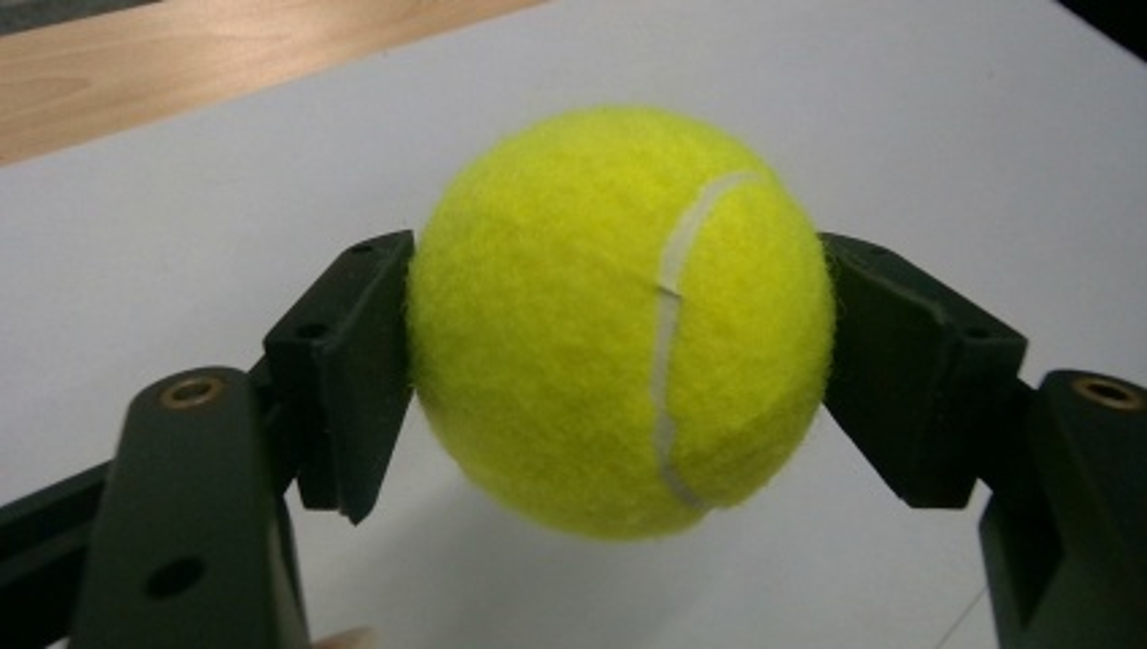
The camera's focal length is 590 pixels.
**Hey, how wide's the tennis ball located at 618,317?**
approximately 6.7 cm

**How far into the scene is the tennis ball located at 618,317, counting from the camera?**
approximately 7.7 cm

